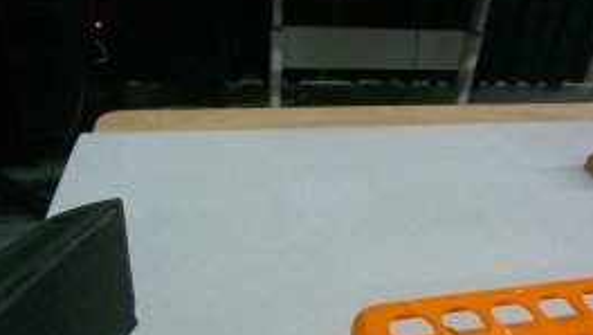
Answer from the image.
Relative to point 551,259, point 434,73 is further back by 2.1 meters.
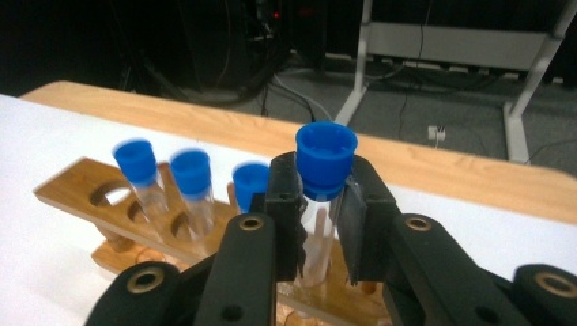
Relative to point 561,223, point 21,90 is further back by 0.8 meters.
